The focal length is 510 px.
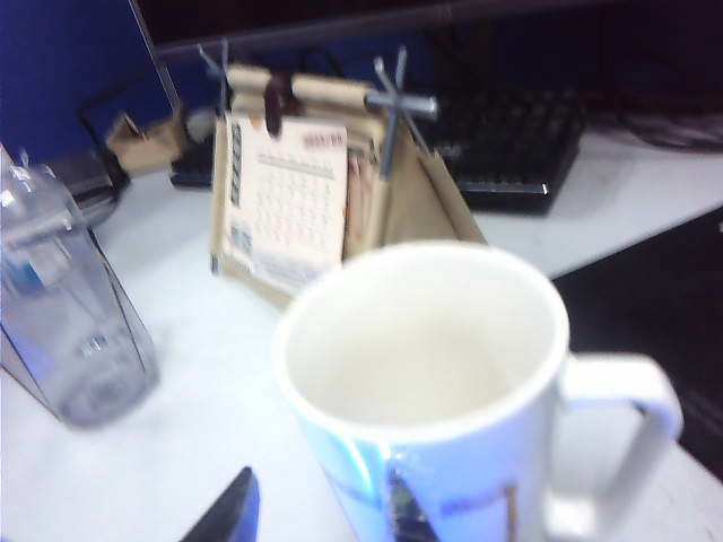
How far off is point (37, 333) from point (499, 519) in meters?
0.27

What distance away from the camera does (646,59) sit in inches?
20.25

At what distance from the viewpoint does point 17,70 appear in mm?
648

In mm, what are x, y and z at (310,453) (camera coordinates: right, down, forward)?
(-29, 94, 262)

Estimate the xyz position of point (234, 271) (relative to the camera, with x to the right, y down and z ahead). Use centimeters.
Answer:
(-10.4, 0.2, 40.0)

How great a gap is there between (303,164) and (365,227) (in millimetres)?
62

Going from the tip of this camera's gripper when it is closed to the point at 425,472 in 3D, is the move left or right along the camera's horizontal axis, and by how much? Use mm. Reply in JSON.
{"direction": "right", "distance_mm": 23}

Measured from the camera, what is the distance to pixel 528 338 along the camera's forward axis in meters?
0.16

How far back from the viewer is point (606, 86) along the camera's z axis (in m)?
0.54

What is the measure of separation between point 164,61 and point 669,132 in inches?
20.10

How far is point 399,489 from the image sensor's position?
0.09 m

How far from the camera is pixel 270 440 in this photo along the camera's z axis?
274 mm

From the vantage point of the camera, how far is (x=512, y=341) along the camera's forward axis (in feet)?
0.55

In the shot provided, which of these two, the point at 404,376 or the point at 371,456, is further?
the point at 404,376

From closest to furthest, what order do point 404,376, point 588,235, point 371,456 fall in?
point 371,456 < point 404,376 < point 588,235

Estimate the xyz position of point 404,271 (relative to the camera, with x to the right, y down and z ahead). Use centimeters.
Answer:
(1.3, 0.1, 18.0)

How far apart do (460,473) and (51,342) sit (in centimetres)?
26.9

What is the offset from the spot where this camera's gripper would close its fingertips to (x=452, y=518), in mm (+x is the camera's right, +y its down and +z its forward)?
(31, 29, 40)

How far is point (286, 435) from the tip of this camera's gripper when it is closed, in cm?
18.9

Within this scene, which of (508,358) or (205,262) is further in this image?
(205,262)

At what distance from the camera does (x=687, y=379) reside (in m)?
0.25

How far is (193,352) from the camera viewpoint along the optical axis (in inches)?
13.71

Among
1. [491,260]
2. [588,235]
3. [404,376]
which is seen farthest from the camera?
[588,235]

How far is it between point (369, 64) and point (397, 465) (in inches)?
23.81

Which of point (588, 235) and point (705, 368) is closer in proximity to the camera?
point (705, 368)

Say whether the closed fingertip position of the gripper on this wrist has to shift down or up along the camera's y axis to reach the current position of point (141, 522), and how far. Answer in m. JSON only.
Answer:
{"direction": "down", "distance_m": 0.085}

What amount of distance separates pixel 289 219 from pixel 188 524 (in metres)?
0.17
